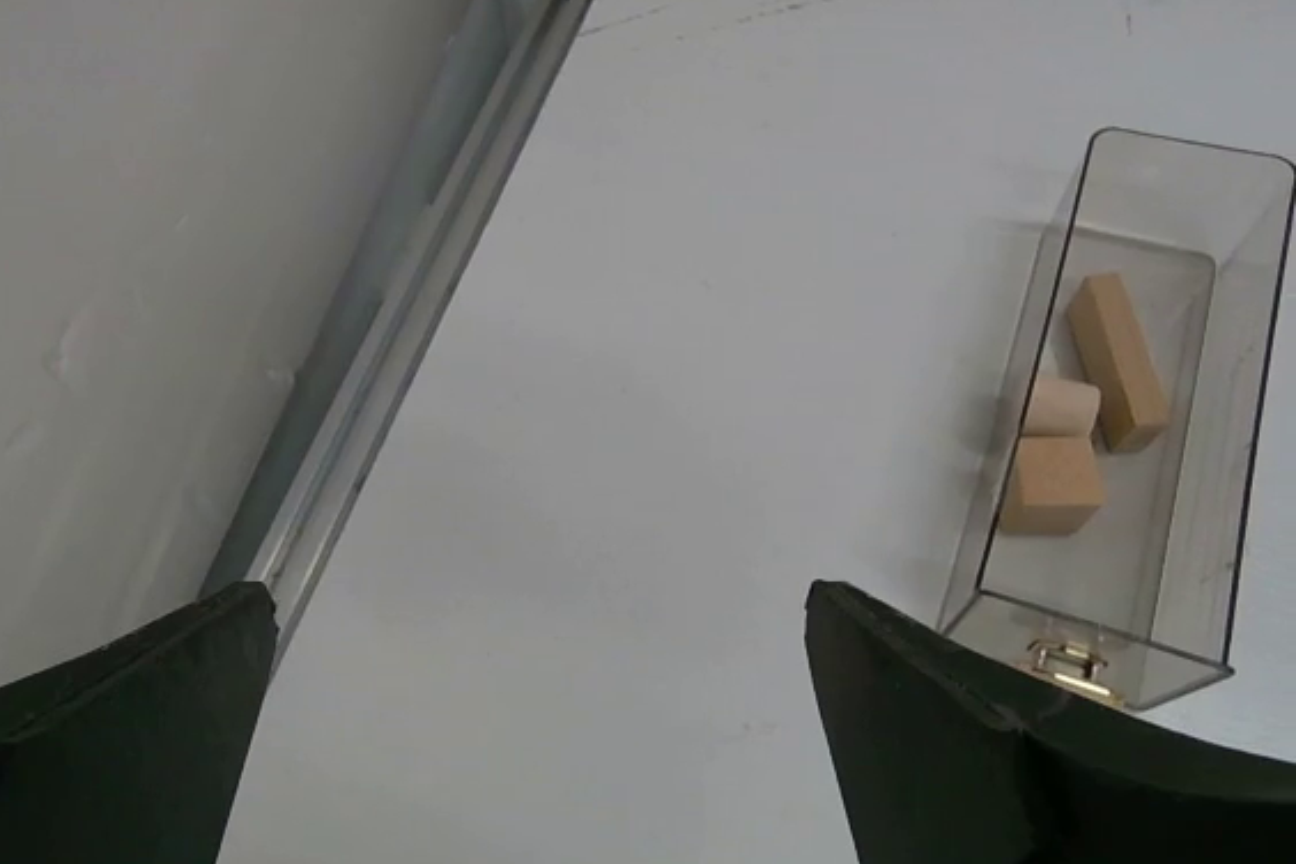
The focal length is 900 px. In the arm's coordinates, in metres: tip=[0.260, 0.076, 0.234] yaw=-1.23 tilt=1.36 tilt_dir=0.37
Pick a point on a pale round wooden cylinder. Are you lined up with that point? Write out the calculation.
Pale round wooden cylinder: pixel (1062, 407)
Where the gripper would land if lowered straight down: (632, 801)
Error right in the picture ≈ 0.181 m
Error up in the picture ≈ 0.143 m
Picture right, in the arm's axes = (cos(yaw), sin(yaw)) = (cos(-1.23), sin(-1.23)) = (0.334, -0.942)
Picture up, in the arm's axes = (-sin(yaw), cos(yaw)) = (0.942, 0.334)
Move = error right * picture right + error up * picture up = 0.181 * (0.334, -0.942) + 0.143 * (0.942, 0.334) = (0.195, -0.123) m
Target = tip + move = (0.260, 0.076) + (0.195, -0.123) = (0.455, -0.047) m
Length of the move = sqrt(0.195^2 + (-0.123)^2) = 0.231 m
Lined up (within 0.02 m)? 0.231 >= 0.02, so no
